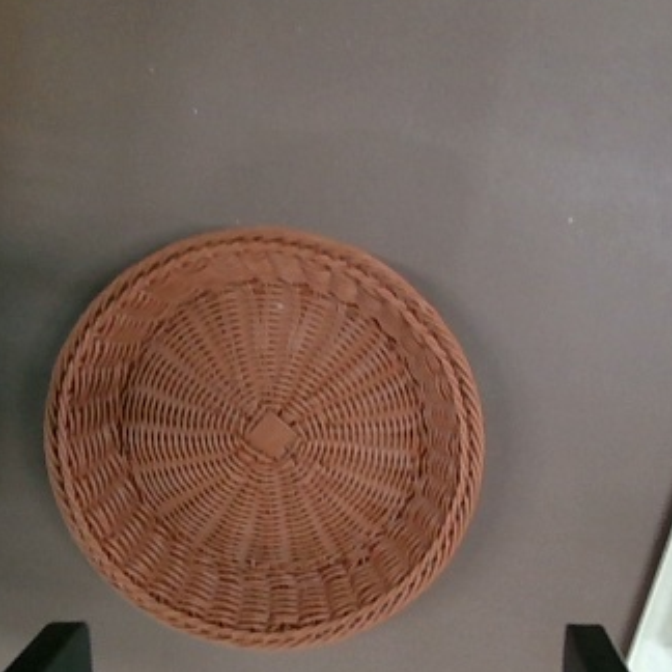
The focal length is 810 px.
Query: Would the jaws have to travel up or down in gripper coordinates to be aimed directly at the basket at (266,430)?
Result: Down
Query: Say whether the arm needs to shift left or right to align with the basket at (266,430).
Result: Left
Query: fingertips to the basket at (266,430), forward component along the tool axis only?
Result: Around 40.6 cm
